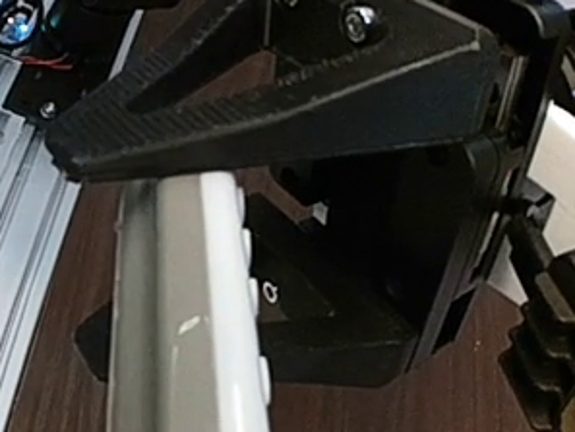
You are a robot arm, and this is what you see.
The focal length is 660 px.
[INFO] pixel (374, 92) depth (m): 0.11
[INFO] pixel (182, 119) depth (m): 0.11
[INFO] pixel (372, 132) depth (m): 0.12
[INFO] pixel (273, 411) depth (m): 0.48
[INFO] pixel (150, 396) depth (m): 0.09
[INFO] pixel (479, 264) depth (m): 0.16
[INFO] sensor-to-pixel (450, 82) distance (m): 0.11
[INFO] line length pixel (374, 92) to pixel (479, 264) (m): 0.07
